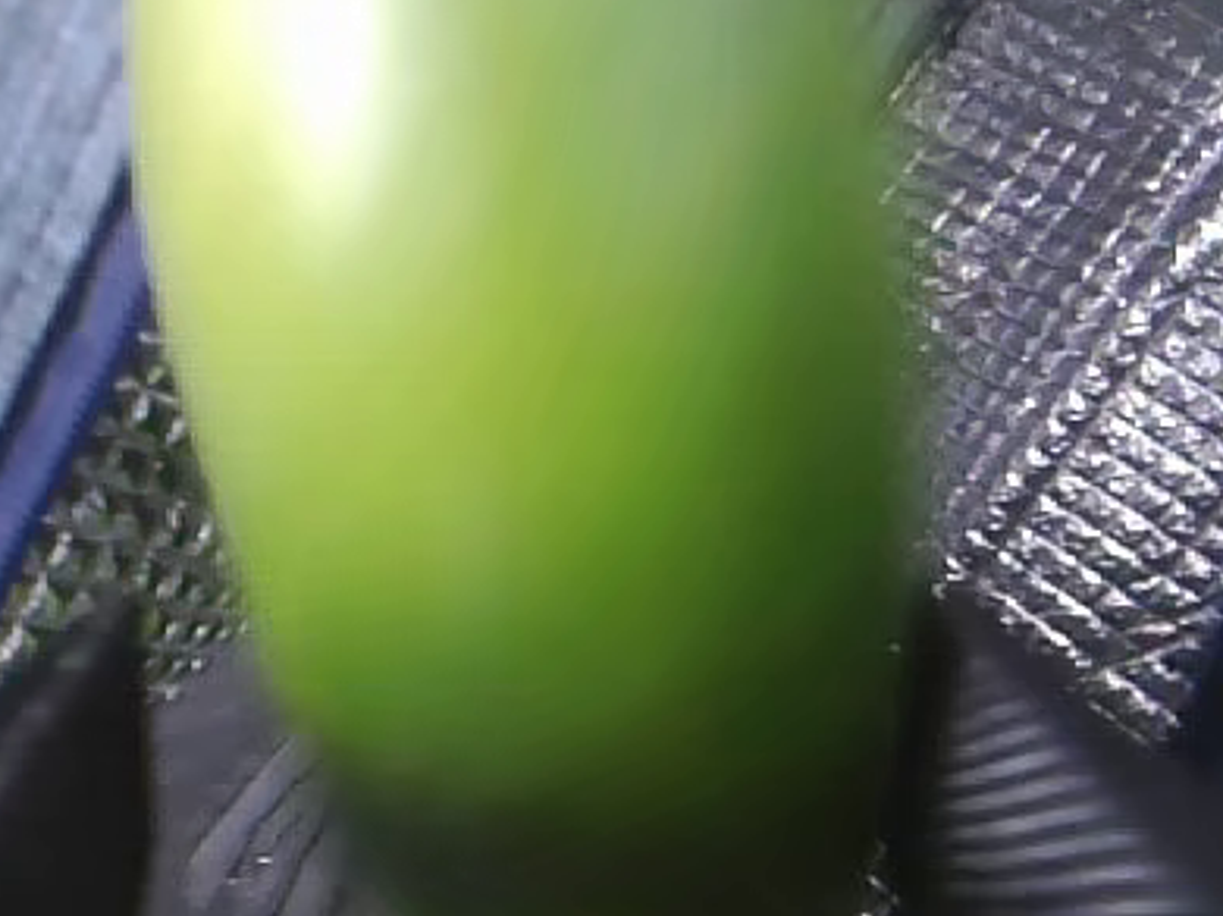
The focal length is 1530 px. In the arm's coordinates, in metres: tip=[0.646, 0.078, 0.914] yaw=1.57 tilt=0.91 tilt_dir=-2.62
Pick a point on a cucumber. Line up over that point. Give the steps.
Cucumber: at (528, 371)
Spot straight below the gripper: (516, 699)
Offset right in the picture ≈ 0.023 m
Offset up in the picture ≈ 0.012 m
Picture right, in the arm's axes = (cos(yaw), sin(yaw)) = (cos(1.57), sin(1.57)) = (0.001, 1.000)
Picture up, in the arm's axes = (-sin(yaw), cos(yaw)) = (-1.000, 0.001)
Move = offset right × picture right + offset up × picture up = 0.023 × (0.001, 1.000) + 0.012 × (-1.000, 0.001) = (-0.012, 0.023) m
Goal = tip + move = (0.646, 0.078) + (-0.012, 0.023) = (0.634, 0.101) m
Distance to move = √((-0.012)² + 0.023²) = 0.026 m
Already lined up (within 0.02 m)? 0.026 ≥ 0.02, so no
